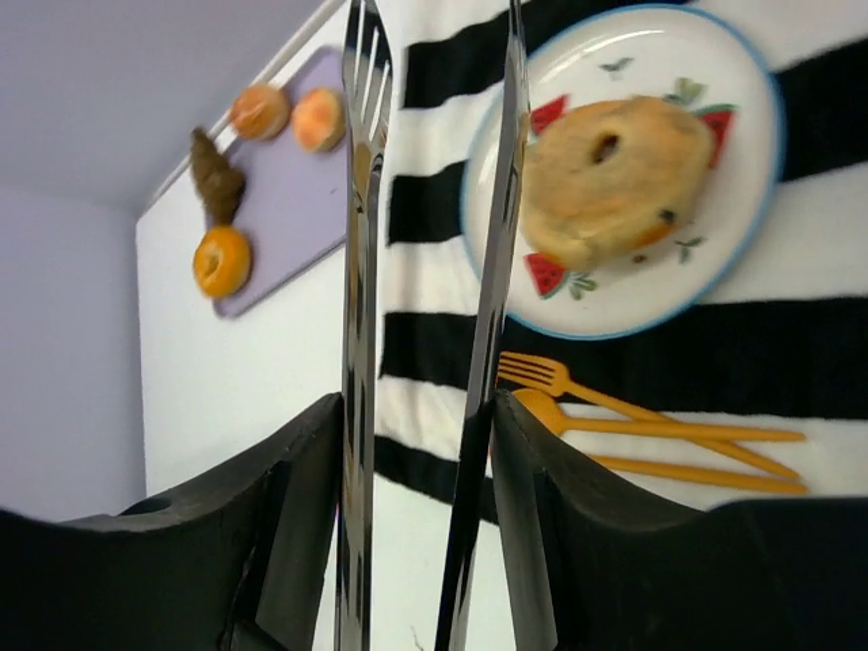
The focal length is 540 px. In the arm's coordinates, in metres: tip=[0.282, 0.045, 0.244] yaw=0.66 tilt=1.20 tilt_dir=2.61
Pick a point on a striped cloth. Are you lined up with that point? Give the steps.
Striped cloth: at (769, 353)
Going straight down, the gripper lands at: (685, 408)
Gap right in the picture ≈ 0.045 m
Gap up in the picture ≈ 0.027 m
Picture right, in the arm's axes = (cos(yaw), sin(yaw)) = (cos(0.66), sin(0.66)) = (0.790, 0.613)
Picture up, in the arm's axes = (-sin(yaw), cos(yaw)) = (-0.613, 0.790)
Move = gap right × picture right + gap up × picture up = 0.045 × (0.790, 0.613) + 0.027 × (-0.613, 0.790) = (0.019, 0.049) m
Goal = tip + move = (0.282, 0.045) + (0.019, 0.049) = (0.301, 0.094) m
Distance to move = √(0.019² + 0.049²) = 0.053 m
Lined up (within 0.02 m)? 0.053 ≥ 0.02, so no
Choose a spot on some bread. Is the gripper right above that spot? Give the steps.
Bread: at (616, 170)
Going straight down, the gripper lands at: (685, 408)
Gap right in the picture ≈ -0.007 m
Gap up in the picture ≈ 0.128 m
Picture right, in the arm's axes = (cos(yaw), sin(yaw)) = (cos(0.66), sin(0.66)) = (0.790, 0.613)
Picture up, in the arm's axes = (-sin(yaw), cos(yaw)) = (-0.613, 0.790)
Move = gap right × picture right + gap up × picture up = -0.007 × (0.790, 0.613) + 0.128 × (-0.613, 0.790) = (-0.084, 0.097) m
Goal = tip + move = (0.282, 0.045) + (-0.084, 0.097) = (0.198, 0.142) m
Distance to move = √((-0.084)² + 0.097²) = 0.128 m
Lined up (within 0.02 m)? 0.128 ≥ 0.02, so no
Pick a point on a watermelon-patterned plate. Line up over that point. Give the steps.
Watermelon-patterned plate: at (680, 54)
Going straight down, the gripper lands at: (685, 408)
Gap right in the picture ≈ 0.024 m
Gap up in the picture ≈ 0.196 m
Picture right, in the arm's axes = (cos(yaw), sin(yaw)) = (cos(0.66), sin(0.66)) = (0.790, 0.613)
Picture up, in the arm's axes = (-sin(yaw), cos(yaw)) = (-0.613, 0.790)
Move = gap right × picture right + gap up × picture up = 0.024 × (0.790, 0.613) + 0.196 × (-0.613, 0.790) = (-0.101, 0.170) m
Goal = tip + move = (0.282, 0.045) + (-0.101, 0.170) = (0.181, 0.215) m
Distance to move = √((-0.101)² + 0.170²) = 0.198 m
Lined up already (within 0.02 m)? 0.198 ≥ 0.02, so no
